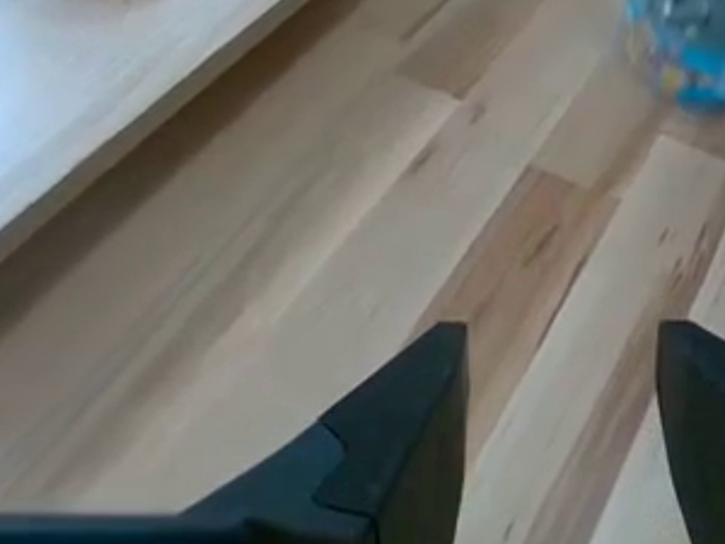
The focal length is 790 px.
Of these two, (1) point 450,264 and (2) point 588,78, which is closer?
(1) point 450,264

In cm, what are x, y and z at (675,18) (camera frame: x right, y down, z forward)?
(14.6, -11.9, 34.3)

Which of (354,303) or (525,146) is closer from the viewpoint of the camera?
(354,303)

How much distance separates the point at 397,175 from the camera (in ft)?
1.10

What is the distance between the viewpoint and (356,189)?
33.1 cm

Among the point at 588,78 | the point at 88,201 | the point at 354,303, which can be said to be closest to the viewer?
the point at 354,303

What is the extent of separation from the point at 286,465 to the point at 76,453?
8.92 inches

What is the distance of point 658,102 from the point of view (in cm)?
35.3

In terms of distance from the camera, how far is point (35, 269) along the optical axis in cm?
31.8

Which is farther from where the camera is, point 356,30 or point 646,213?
point 356,30

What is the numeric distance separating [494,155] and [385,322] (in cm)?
9.6

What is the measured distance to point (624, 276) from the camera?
29.7 cm

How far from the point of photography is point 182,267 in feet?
1.03

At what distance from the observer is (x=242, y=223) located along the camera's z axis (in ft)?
1.06

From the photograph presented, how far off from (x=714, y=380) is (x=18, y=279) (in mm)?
286

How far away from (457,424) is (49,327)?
0.24 meters

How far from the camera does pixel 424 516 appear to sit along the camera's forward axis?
0.241ft

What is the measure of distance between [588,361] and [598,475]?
42 mm

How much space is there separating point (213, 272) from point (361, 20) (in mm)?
162

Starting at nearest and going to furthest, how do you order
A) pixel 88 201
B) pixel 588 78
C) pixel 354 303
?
1. pixel 354 303
2. pixel 88 201
3. pixel 588 78

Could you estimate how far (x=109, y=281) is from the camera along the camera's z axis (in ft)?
1.02

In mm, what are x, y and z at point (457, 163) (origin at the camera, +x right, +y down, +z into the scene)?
(42, -47, 336)

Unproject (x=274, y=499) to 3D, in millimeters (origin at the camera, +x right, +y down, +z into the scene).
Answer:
(-6, 17, 62)
